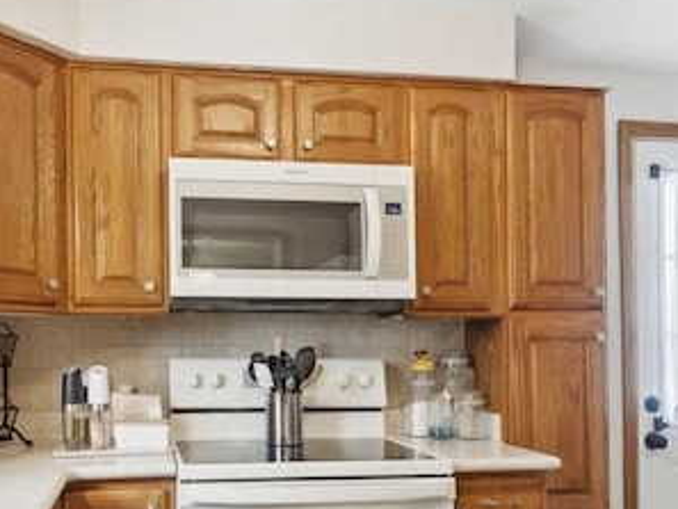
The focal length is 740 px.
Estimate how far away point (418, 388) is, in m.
2.660
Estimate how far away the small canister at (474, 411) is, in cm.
260.5
